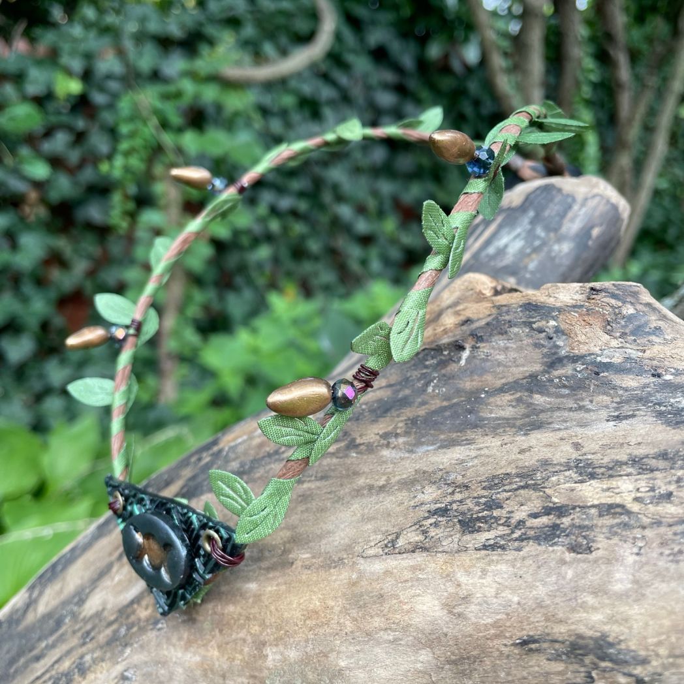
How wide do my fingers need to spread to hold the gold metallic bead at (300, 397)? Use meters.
0.009 m
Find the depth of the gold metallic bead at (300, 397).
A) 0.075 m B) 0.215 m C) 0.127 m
B) 0.215 m
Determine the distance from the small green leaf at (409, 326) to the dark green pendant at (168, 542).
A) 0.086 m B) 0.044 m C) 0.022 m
A) 0.086 m
